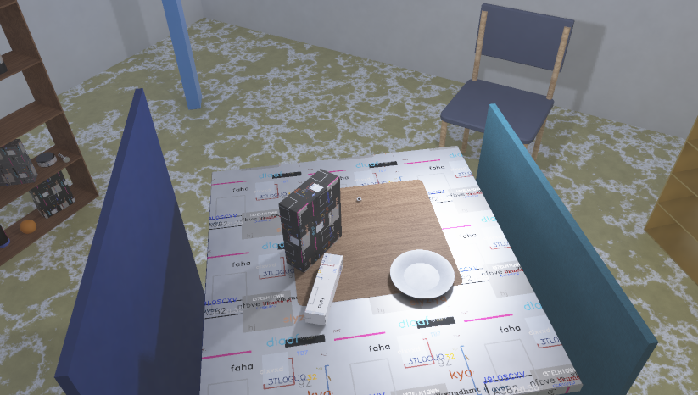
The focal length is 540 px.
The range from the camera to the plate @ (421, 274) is 1.4 meters.
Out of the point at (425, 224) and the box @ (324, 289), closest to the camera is the box @ (324, 289).
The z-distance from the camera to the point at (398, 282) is 1.3 meters.
